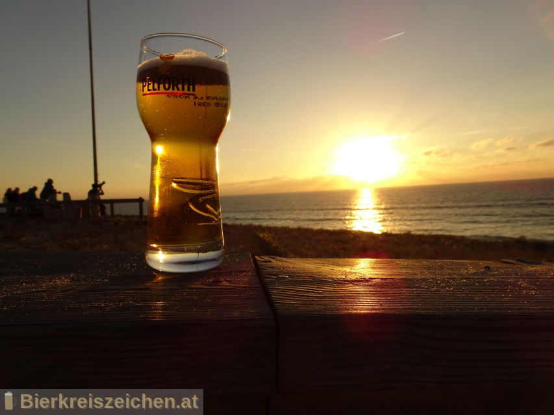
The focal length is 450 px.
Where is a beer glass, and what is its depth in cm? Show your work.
Location: (183, 148)
Opposite edges: (179, 33), (185, 270)
Apparent size = √((185 - 179)² + (270 - 33)²) = 237 px
Real size ≈ 17.0 cm
Depth = focal length × real size / apparent size = 450 × 17.0 / 237 = 32.3 cm
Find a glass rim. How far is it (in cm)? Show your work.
Location: (184, 35)
Opposite edges: (143, 37), (224, 45)
Apparent size = √((224 - 143)² + (45 - 37)²) = 81 px
Real size ≈ 5.9 cm
Depth = focal length × real size / apparent size = 450 × 5.9 / 81 = 32.8 cm
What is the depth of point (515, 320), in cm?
21.5
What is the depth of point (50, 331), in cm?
20.1
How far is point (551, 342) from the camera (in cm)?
21.6
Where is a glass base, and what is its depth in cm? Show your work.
Location: (183, 260)
Opposite edges: (146, 260), (222, 260)
Apparent size = 222 - 146 = 76 px
Real size ≈ 5.3 cm
Depth = focal length × real size / apparent size = 450 × 5.3 / 76 = 31.4 cm
